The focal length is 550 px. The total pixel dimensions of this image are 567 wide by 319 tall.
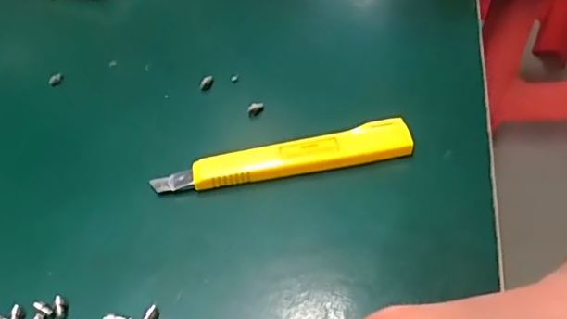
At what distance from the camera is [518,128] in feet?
3.913

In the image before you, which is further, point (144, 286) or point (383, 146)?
point (383, 146)

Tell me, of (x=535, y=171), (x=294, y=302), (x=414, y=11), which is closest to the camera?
(x=294, y=302)

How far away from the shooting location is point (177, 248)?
26.1 centimetres

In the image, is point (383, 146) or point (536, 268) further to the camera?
point (536, 268)

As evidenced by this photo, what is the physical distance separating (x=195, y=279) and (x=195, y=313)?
0.67 inches

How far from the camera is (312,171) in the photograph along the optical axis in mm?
281

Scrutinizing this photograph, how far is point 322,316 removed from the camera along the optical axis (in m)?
0.235

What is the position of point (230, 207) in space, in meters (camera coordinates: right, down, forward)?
(-0.027, 0.024, 0.273)

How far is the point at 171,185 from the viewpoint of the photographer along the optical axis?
0.282 meters

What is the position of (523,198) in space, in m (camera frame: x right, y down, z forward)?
(0.585, 0.096, 1.332)

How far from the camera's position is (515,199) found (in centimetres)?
133.5

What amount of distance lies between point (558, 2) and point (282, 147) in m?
1.232

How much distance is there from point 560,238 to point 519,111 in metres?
0.419

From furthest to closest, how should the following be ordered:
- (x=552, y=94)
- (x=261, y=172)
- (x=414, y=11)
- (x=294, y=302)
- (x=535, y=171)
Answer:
(x=535, y=171) → (x=552, y=94) → (x=414, y=11) → (x=261, y=172) → (x=294, y=302)

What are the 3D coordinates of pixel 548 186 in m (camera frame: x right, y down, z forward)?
(0.632, 0.065, 1.303)

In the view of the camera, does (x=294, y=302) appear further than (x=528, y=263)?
No

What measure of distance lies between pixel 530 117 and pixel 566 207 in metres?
0.310

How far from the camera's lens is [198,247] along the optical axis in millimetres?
260

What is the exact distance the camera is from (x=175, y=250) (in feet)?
0.857

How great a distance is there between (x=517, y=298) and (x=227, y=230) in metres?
0.134

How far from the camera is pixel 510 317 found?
0.176 metres

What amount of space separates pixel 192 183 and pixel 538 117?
107.6 cm
